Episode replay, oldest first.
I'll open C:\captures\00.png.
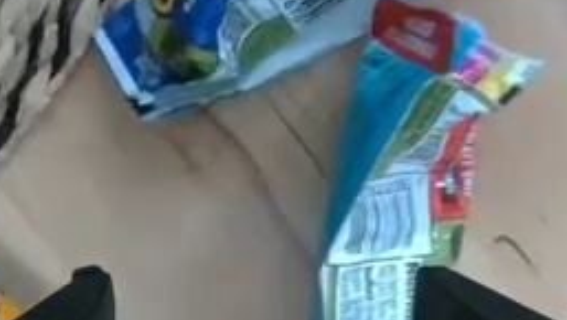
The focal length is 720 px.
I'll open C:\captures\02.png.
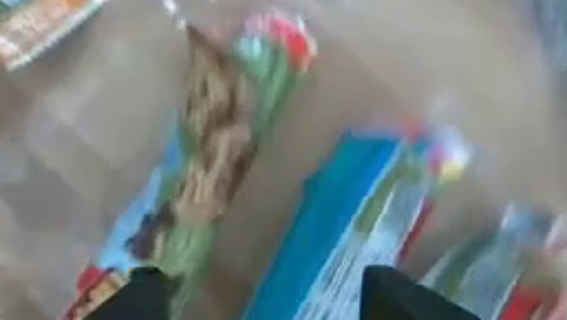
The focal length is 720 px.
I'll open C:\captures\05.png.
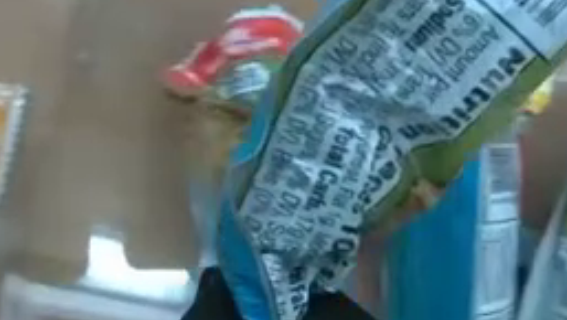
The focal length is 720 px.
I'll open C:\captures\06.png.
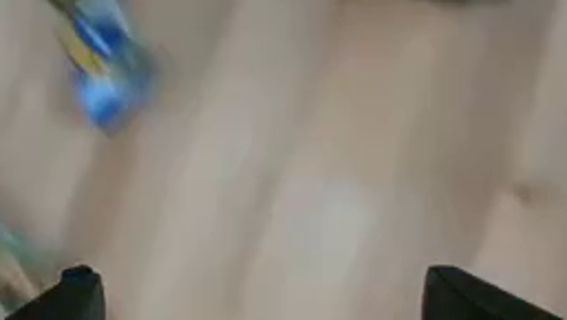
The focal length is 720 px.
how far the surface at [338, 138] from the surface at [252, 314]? 85 millimeters
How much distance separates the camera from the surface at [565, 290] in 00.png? 175 millimeters
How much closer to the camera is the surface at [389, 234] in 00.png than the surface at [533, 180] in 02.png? 66 millimeters
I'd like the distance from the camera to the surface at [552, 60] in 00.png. 163 millimeters
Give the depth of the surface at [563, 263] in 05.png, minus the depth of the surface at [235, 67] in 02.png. -50 millimeters
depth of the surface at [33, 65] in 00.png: 167 millimeters
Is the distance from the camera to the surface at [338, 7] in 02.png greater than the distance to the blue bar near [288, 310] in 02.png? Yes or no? yes
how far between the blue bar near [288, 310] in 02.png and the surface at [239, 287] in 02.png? 30 millimeters
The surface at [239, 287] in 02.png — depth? 215 millimeters
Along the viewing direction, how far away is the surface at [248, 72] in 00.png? 153 millimeters
